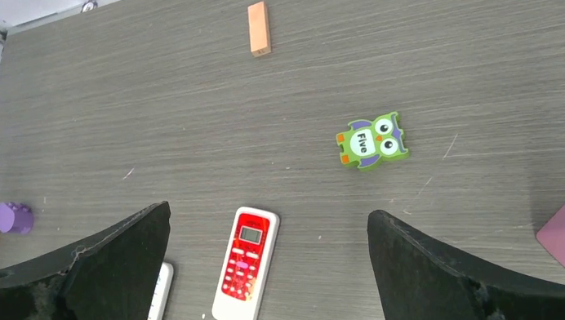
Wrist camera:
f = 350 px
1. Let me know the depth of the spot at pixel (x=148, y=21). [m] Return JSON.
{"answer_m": 0.60}
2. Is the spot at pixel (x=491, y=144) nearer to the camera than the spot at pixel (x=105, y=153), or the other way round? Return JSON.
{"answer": "spot at pixel (x=491, y=144)"}
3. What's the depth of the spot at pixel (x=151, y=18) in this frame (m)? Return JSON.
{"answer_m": 0.60}
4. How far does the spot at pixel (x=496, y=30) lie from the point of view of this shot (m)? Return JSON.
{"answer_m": 0.38}
